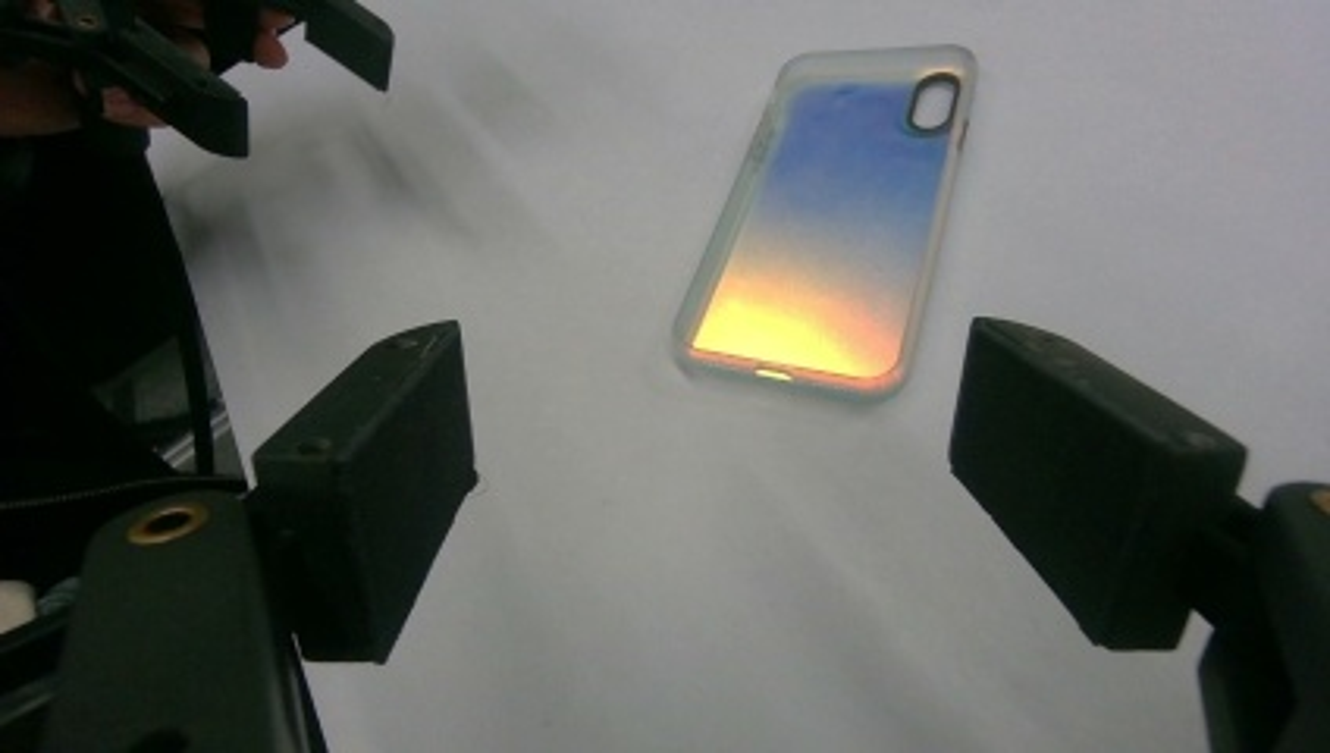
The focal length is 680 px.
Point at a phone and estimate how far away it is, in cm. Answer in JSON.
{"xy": [832, 221], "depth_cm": 23.7}
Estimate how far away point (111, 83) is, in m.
0.21
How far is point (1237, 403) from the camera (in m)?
0.17
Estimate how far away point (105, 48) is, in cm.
20.6
